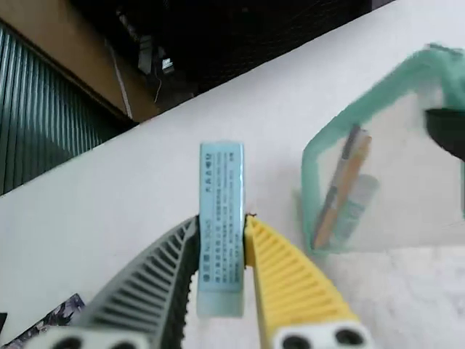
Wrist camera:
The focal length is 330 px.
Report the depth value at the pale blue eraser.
13.2 centimeters
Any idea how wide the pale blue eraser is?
1.7 centimeters
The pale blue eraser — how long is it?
6.7 centimeters
